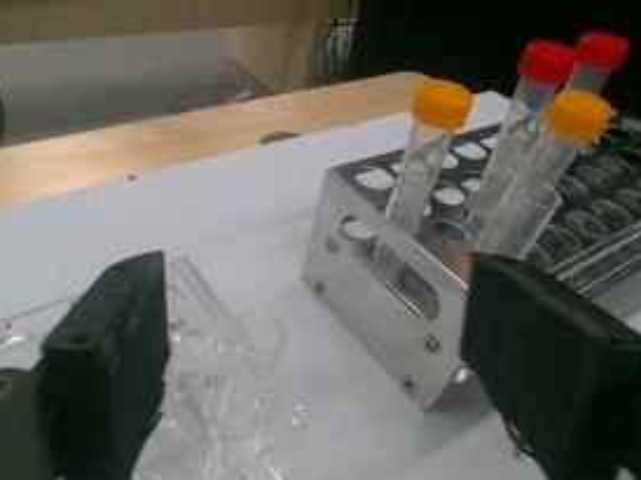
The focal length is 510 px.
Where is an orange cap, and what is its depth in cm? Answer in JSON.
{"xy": [440, 104], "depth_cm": 18.6}
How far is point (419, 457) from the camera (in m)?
0.223
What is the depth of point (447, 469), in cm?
22.0
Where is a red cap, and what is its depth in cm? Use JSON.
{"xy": [543, 64], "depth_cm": 21.3}
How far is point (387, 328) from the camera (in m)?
0.242
